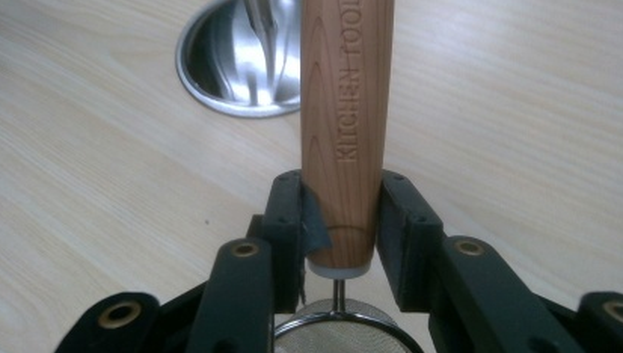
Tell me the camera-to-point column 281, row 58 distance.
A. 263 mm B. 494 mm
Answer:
A
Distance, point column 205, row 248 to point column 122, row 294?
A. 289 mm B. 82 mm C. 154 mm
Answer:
C
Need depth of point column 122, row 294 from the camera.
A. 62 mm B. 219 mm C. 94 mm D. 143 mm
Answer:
A
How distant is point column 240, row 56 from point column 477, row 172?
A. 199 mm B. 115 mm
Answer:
A
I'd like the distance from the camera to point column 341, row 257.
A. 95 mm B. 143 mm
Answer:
A
